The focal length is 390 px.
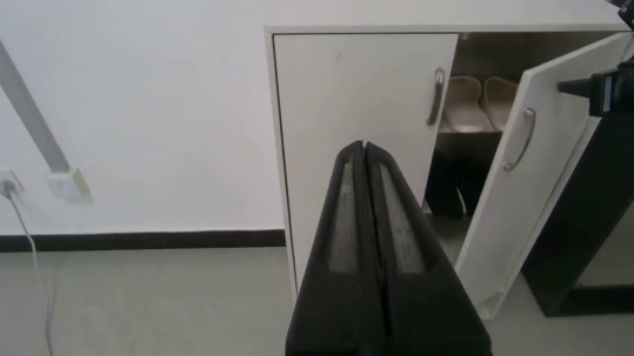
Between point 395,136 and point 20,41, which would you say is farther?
point 20,41

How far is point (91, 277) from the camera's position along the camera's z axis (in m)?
1.09

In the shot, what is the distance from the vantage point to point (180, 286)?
3.482ft

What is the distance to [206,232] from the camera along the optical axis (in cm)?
110.2

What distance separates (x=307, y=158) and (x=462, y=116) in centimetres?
28.4

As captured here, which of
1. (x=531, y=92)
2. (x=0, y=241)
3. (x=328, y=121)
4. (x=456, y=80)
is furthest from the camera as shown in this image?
(x=0, y=241)

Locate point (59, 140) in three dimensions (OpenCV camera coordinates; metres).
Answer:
(-0.588, -0.086, 0.903)

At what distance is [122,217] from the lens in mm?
1070

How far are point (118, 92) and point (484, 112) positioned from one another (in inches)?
28.92

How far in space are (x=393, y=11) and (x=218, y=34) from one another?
1.268ft

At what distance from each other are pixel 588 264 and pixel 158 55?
997mm

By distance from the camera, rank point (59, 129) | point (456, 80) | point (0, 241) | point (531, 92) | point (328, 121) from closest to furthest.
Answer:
1. point (531, 92)
2. point (328, 121)
3. point (456, 80)
4. point (59, 129)
5. point (0, 241)

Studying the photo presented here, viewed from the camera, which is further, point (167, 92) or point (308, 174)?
point (167, 92)

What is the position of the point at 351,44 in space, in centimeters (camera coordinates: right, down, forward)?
(4.4, -16.9, 48.1)

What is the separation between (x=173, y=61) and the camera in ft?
2.58

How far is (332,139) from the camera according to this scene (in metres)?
0.58

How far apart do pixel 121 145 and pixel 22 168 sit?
263 mm

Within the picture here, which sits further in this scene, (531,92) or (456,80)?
(456,80)

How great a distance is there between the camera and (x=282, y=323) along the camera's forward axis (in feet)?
3.21

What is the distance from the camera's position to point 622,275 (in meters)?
0.87

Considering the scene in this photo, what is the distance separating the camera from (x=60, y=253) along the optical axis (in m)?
1.15

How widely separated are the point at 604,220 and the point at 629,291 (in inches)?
14.79

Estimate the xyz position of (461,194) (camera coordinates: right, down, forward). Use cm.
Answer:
(31.5, 3.6, 82.6)
